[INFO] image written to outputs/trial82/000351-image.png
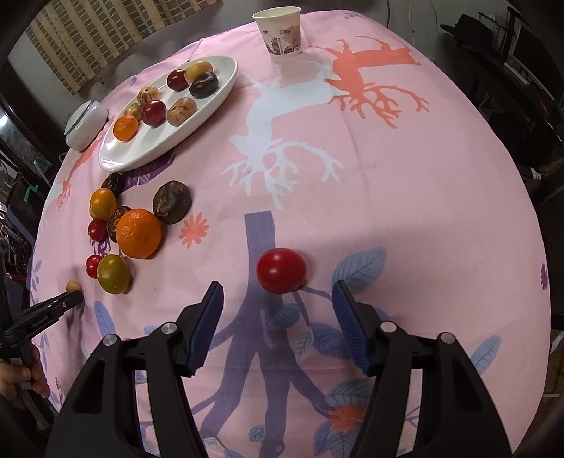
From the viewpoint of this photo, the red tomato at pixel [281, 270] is 0.134 meters away.
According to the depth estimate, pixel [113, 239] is 0.191 meters from the camera.
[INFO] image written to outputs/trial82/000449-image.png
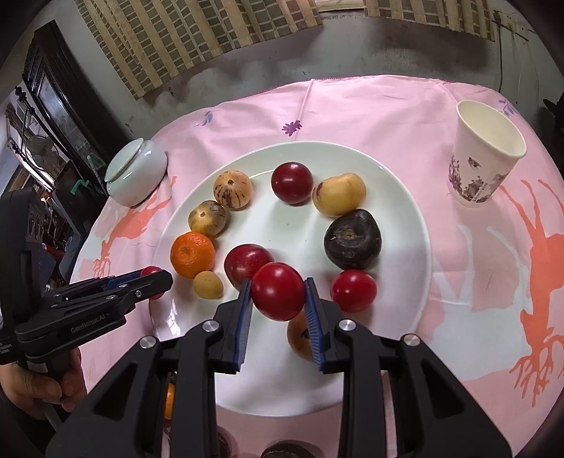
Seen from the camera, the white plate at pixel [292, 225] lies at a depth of 0.208 meters.
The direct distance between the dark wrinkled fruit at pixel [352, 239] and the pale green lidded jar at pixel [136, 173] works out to 0.358 meters.
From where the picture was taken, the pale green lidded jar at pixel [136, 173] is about 0.308 meters away.
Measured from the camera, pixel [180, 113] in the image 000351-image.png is 0.210 meters away.
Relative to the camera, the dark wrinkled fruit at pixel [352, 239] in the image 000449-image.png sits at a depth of 0.154 meters.
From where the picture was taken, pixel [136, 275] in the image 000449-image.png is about 0.171 meters away.
